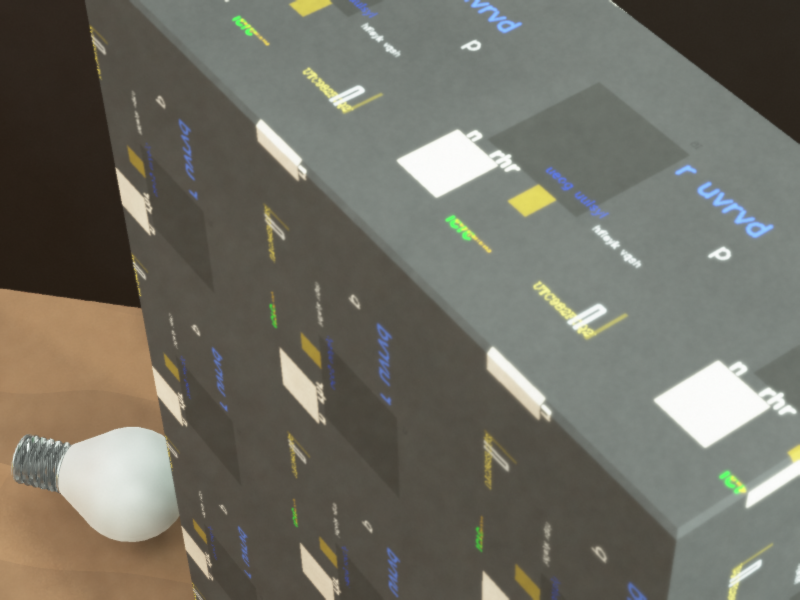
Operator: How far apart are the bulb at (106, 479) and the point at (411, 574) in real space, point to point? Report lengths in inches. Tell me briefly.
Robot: approx 7.4 inches
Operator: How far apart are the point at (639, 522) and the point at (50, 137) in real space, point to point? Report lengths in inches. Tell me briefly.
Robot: approx 32.4 inches
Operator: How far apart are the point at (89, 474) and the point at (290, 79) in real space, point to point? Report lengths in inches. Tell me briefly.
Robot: approx 8.8 inches
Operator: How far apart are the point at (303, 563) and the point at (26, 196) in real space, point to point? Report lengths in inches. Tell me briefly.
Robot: approx 28.8 inches
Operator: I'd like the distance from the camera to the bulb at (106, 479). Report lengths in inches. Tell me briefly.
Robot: 18.4 inches from the camera.
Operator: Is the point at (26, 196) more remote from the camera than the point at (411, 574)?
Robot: yes
